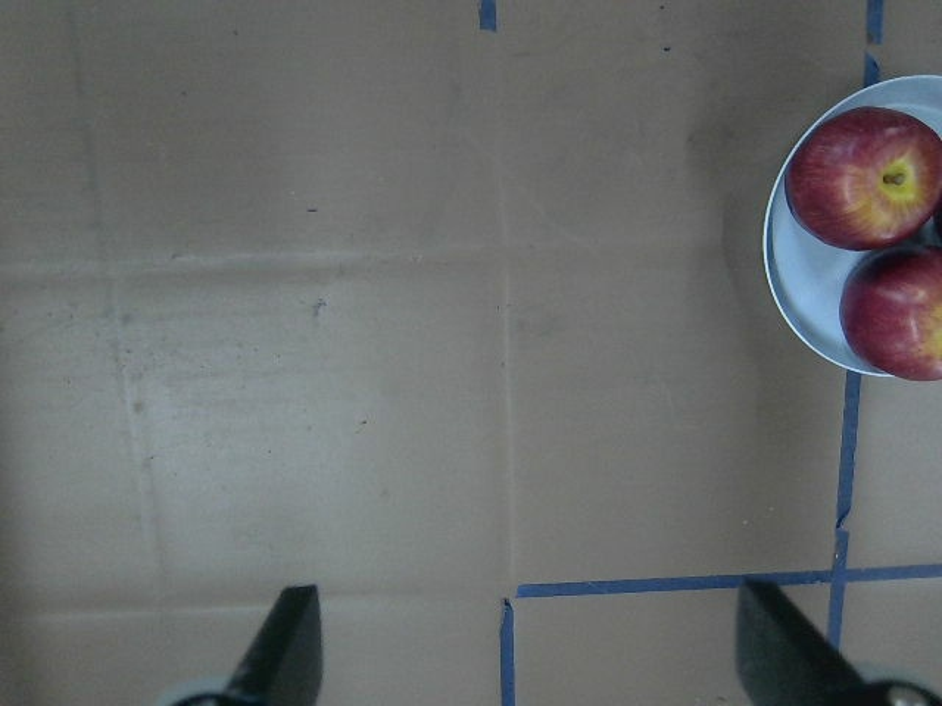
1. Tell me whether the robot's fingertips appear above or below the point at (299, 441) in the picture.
below
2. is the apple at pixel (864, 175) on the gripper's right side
yes
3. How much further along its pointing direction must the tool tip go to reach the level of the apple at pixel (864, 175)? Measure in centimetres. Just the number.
21.9
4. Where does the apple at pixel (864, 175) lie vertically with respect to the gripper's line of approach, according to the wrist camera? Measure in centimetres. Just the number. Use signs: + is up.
+13.2
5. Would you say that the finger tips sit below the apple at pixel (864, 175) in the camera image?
yes
